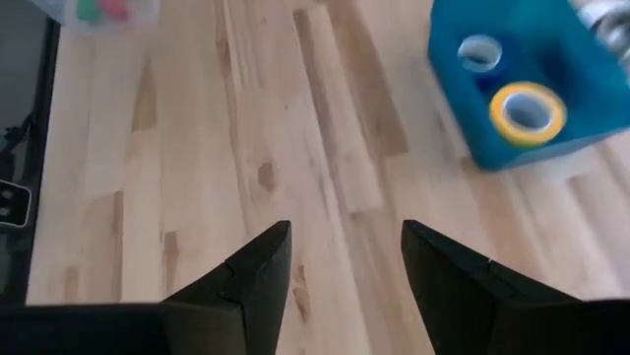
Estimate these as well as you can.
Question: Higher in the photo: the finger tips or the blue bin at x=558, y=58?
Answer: the blue bin at x=558, y=58

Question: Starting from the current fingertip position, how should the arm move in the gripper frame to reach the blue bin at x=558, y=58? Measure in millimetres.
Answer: 238 mm to the right, 58 mm up, 262 mm forward

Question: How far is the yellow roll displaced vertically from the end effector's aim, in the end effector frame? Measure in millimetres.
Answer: 13 mm up

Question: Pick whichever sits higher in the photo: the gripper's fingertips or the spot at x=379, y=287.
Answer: the gripper's fingertips

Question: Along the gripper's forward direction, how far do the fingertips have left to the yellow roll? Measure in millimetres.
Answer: approximately 206 mm

